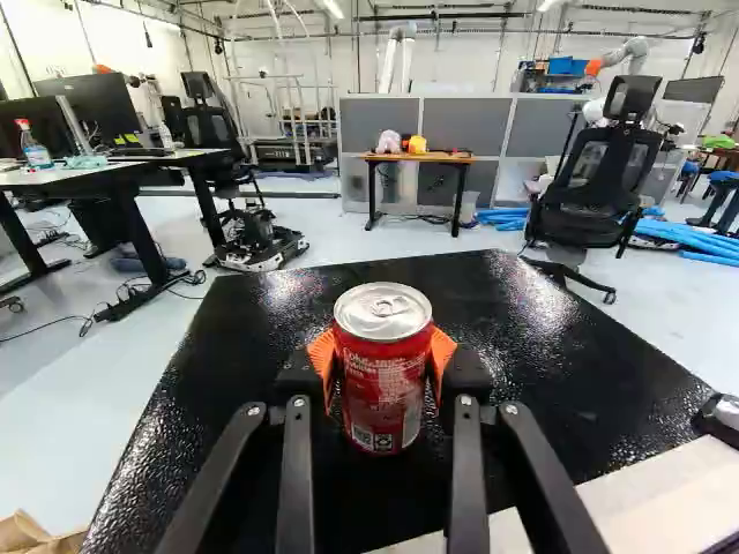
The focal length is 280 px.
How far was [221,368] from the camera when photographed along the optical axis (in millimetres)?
253

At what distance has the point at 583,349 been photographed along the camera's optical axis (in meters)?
0.274

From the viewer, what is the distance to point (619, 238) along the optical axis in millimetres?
1603

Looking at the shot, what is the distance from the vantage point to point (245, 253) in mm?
2008

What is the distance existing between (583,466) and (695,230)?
378.8 centimetres

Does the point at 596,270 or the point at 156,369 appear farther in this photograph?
the point at 596,270

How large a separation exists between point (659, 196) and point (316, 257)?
11.432 feet

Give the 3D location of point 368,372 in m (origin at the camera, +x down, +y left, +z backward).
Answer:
(0.046, 0.006, -0.151)

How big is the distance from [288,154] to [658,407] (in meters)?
5.934

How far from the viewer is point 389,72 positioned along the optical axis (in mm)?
3011

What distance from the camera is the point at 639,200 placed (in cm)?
143.3

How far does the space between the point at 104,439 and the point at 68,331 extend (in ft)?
3.047

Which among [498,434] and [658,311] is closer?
[498,434]

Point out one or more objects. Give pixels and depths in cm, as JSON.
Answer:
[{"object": "small wooden table", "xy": [416, 158], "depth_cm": 235.1}, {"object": "red drink can", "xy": [383, 387], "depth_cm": 15.5}]

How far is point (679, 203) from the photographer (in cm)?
371.1

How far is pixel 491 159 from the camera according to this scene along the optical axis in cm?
284.4

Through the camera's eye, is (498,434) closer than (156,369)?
Yes

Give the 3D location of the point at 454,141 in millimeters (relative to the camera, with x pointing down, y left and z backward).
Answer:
(-1483, -744, -2770)
